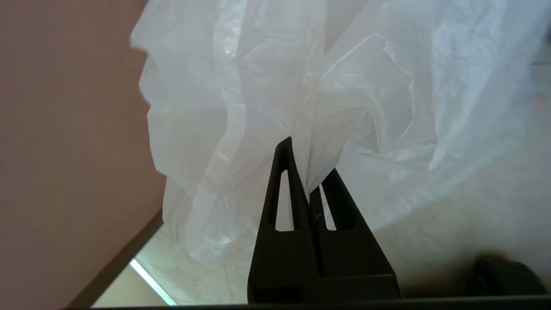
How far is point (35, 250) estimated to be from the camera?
25.0cm

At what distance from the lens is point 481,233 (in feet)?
1.607

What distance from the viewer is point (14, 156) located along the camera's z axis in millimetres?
234

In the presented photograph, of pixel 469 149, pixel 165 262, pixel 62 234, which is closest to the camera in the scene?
pixel 62 234

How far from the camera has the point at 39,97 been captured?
251 mm

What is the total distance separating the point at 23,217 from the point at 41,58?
141 mm

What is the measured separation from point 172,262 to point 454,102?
663mm

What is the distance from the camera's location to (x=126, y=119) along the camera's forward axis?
35.0 centimetres

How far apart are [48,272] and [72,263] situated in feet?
0.074

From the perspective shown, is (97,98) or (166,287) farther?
(166,287)

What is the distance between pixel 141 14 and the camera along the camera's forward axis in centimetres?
37.4

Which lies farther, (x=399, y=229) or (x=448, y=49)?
(x=399, y=229)

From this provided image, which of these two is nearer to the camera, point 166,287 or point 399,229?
point 399,229

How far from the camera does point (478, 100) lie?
0.363 metres

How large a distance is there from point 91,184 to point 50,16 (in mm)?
165

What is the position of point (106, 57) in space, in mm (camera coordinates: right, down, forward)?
(-192, -116, 322)

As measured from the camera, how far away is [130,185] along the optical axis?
1.175ft

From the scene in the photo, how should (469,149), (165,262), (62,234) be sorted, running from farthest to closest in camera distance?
(165,262), (469,149), (62,234)

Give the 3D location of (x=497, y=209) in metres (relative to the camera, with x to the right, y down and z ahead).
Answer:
(0.371, 0.085, 0.463)

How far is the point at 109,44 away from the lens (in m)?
0.326

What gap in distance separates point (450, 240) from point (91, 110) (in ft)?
1.953

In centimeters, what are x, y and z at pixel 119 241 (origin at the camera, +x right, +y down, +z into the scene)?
(-18.9, 10.2, 34.2)

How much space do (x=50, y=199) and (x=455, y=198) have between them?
1.821 ft
